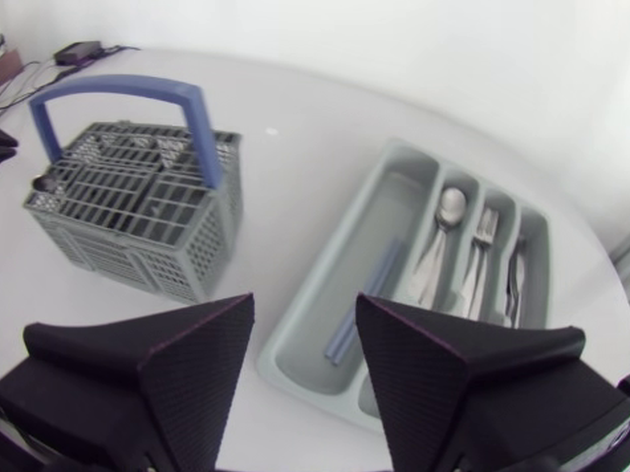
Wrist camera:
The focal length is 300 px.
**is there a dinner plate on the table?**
no, there's no dinner plate on the table.

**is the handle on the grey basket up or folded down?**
the handle is up, arching over the basket.

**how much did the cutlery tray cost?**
can't tell from the photo

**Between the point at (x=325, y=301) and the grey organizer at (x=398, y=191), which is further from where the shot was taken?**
My answer is the grey organizer at (x=398, y=191).

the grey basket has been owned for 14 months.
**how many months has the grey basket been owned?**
it has been owned for 14 months.

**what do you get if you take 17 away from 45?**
45 minus 17 is 28.

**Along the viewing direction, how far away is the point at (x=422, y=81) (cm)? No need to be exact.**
Depth: 57 cm.

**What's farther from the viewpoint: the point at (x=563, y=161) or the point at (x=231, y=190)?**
The point at (x=563, y=161), it's more distant.

